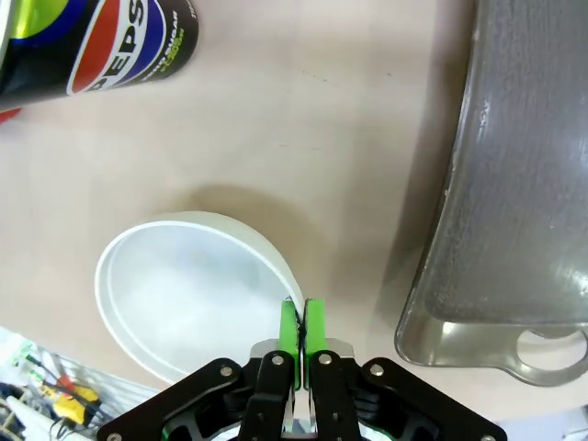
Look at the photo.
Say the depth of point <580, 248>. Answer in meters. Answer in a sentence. From where the picture was taken, point <580, 248> is about 0.161 m away.
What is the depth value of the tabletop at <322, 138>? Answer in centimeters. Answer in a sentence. In camera coordinates, the tabletop at <322, 138> has a depth of 15.4 cm.
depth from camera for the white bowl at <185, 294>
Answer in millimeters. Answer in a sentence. The range from the camera to the white bowl at <185, 294> is 182 mm.
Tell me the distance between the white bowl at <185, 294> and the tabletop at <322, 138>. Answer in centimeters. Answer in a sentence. As the crow flies, the white bowl at <185, 294> to the tabletop at <322, 138> is 11.5 cm.
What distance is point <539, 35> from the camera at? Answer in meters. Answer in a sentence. In this image, the depth of point <539, 35> is roughly 0.113 m.
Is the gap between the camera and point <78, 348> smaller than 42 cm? yep
